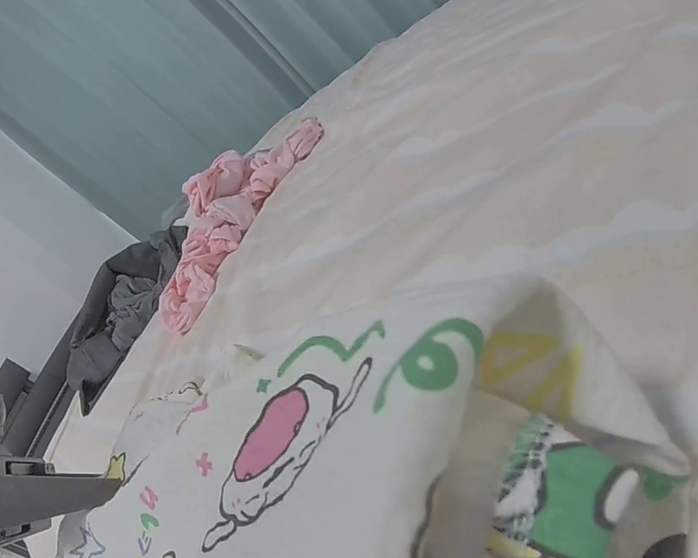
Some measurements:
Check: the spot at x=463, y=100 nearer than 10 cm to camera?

No.

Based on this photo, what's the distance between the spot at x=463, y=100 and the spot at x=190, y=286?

39.0 cm.

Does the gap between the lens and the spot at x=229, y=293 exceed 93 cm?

No.

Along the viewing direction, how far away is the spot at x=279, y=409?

9.7 cm.

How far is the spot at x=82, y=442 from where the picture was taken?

51.8 cm.

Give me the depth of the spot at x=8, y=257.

207.1 cm.

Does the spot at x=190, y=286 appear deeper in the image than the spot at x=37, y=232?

No.

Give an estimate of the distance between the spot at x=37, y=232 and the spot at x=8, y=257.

26.0 cm.

